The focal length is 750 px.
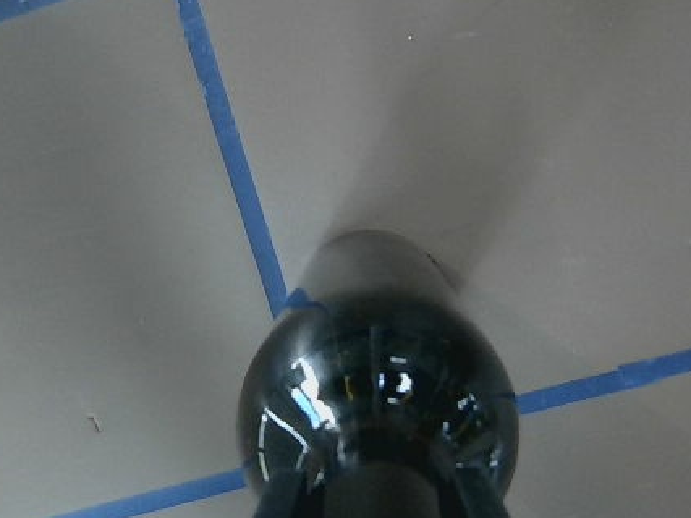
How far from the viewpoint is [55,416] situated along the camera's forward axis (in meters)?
0.36

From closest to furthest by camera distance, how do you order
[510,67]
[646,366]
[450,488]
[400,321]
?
[450,488], [400,321], [510,67], [646,366]

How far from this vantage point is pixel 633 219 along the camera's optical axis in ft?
1.07

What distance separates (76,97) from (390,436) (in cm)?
23.5

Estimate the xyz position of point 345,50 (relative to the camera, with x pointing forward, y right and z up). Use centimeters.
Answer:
(32.0, 0.0, 9.0)

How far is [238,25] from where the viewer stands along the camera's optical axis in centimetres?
32.0

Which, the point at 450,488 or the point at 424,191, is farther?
the point at 424,191

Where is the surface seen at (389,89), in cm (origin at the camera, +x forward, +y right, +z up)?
(32.2, 1.9, 7.3)

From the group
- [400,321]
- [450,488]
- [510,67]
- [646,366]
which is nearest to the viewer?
[450,488]

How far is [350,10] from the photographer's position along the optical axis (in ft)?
1.04

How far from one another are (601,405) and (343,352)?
198mm

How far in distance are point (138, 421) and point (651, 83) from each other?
10.86 inches

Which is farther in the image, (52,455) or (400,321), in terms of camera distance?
(52,455)

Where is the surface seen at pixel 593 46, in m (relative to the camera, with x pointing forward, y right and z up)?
(0.315, 0.104, 0.090)

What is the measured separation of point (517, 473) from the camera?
13.82 inches

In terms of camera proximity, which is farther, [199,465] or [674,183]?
[199,465]

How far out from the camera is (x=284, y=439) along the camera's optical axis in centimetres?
18.5

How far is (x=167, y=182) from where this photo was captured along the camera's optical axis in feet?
1.09

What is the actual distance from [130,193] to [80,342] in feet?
0.25

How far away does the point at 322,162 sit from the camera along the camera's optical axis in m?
0.33

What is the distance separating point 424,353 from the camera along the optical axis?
0.621ft

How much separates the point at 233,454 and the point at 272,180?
5.17 inches

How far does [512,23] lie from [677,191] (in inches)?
3.99
